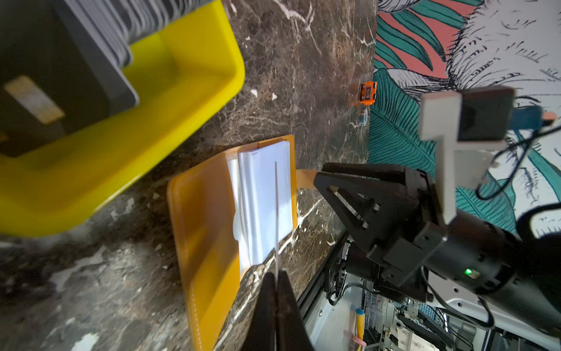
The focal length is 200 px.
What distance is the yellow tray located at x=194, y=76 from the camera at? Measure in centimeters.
Roughly 10.6 centimeters.
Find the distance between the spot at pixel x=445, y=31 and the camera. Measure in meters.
About 0.497 meters from the camera.
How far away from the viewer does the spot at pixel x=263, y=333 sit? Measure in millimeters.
About 61 millimeters.
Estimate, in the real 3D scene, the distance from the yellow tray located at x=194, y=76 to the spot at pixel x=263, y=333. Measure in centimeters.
Looks like 11.1 centimeters.
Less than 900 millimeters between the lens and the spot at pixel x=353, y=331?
Yes.
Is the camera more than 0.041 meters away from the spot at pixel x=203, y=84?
Yes.
